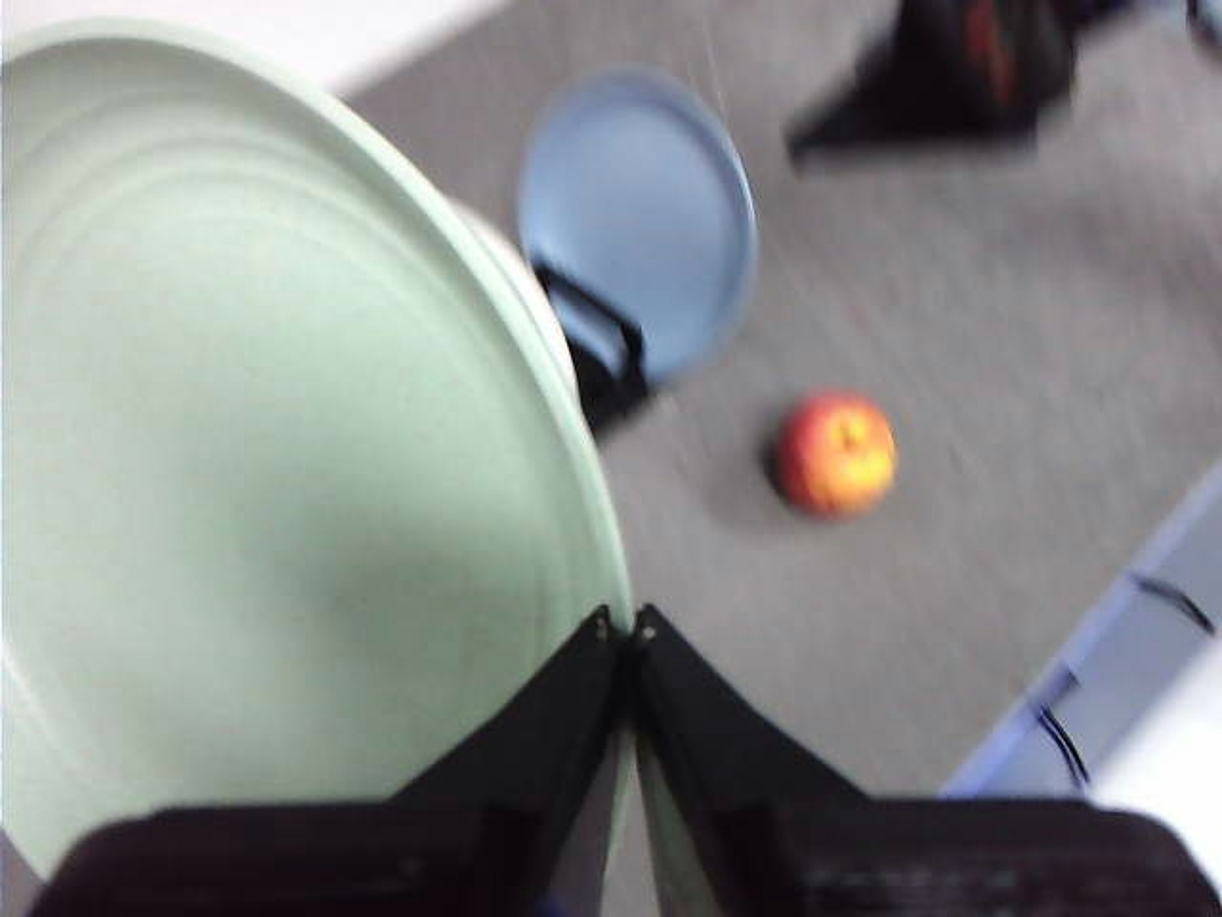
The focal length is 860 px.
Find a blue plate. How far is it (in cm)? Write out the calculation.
Location: (634, 199)
Edges: (578, 281), (728, 136)
Apparent size = √((728 − 578)² + (281 − 136)²) = 209 px
True size ≈ 14.8 cm
Distance from the camera = focal length × true size / apparent size = 860 × 14.8 / 209 = 60.9 cm
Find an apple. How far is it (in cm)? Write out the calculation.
Location: (837, 444)
Edges: (837, 392), (837, 514)
Apparent size = 514 − 392 = 122 px
True size ≈ 8.3 cm
Distance from the camera = focal length × true size / apparent size = 860 × 8.3 / 122 = 58.5 cm
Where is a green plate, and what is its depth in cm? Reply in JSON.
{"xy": [308, 507], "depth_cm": 16.2}
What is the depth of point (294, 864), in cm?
5.3
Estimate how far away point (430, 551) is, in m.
0.157
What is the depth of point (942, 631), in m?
0.537
